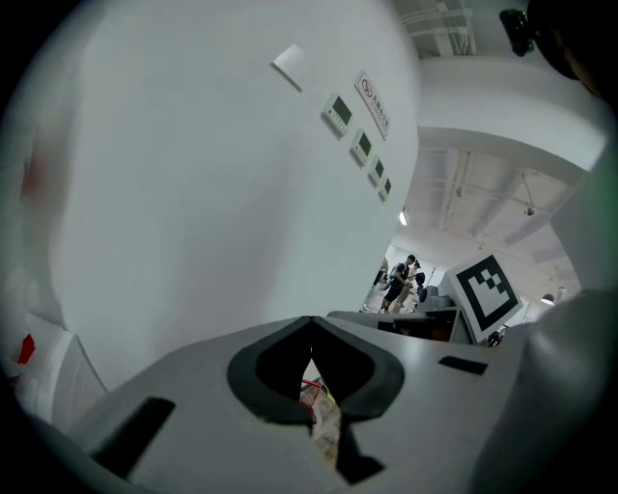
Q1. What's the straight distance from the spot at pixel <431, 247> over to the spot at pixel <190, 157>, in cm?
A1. approx 507.1 centimetres

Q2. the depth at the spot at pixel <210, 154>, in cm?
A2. 13.0 centimetres, roughly.

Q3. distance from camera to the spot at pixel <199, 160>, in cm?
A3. Its depth is about 12.5 centimetres.

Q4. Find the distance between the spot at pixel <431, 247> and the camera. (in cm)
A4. Depth: 352.8 centimetres.

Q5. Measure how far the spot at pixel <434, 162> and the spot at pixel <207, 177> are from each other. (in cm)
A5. approx 296.6 centimetres

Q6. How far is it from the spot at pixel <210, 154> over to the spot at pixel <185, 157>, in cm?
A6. approx 2.7 centimetres

